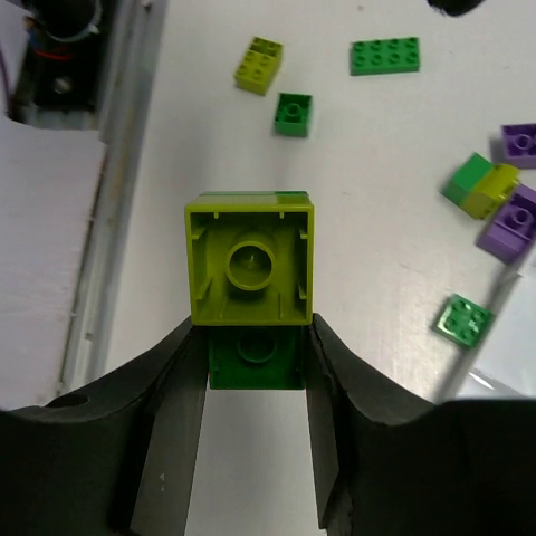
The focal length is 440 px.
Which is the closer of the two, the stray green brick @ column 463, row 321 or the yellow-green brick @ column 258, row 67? the stray green brick
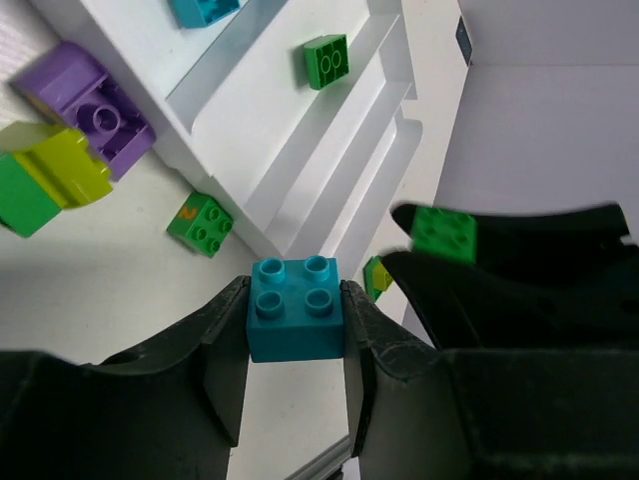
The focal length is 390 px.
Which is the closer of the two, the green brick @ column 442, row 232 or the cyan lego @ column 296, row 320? the cyan lego
